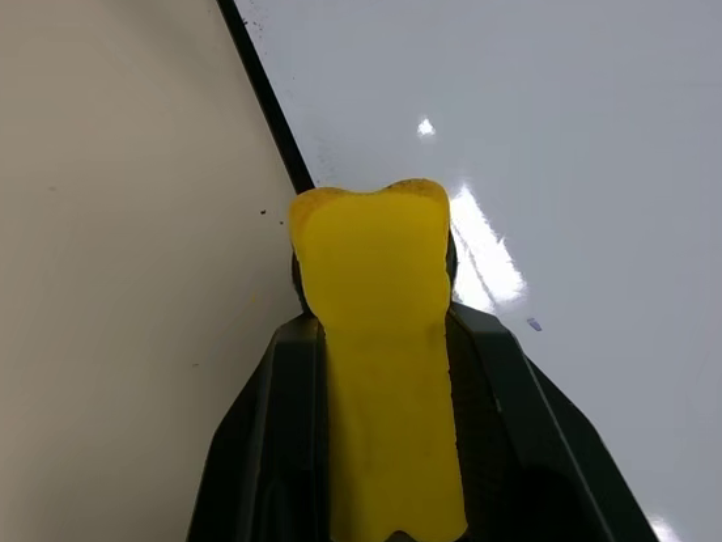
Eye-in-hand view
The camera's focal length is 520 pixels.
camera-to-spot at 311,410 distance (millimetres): 67
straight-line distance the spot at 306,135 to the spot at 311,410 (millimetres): 77
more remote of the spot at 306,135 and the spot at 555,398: spot at 306,135
